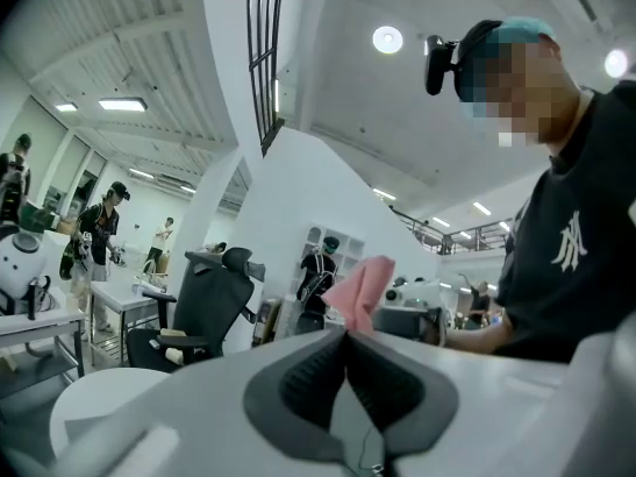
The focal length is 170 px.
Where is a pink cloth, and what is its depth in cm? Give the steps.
Position in the image: (356, 296)
Endpoints: (343, 317), (392, 274)
Size in the image = √((392 − 343)² + (317 − 274)²) = 65 px
Actual size ≈ 5.5 cm
Distance = focal length × actual size ÷ size in the image = 170 × 5.5 ÷ 65 = 14.4 cm
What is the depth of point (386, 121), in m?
4.482
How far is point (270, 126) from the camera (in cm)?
297.8
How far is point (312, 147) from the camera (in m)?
3.265
